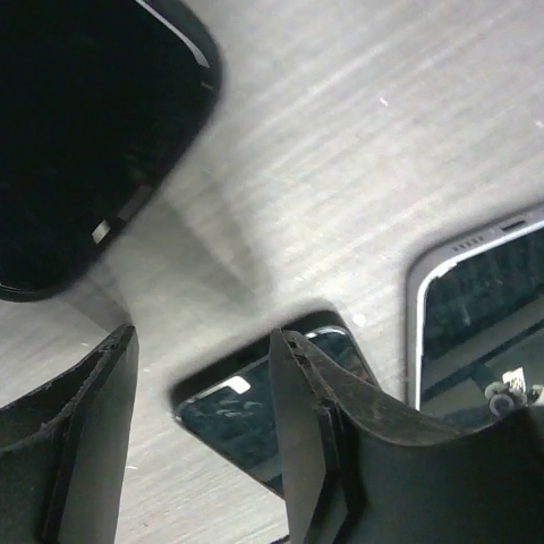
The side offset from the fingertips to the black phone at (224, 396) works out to 5 mm right.
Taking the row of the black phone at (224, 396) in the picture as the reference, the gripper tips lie above it.
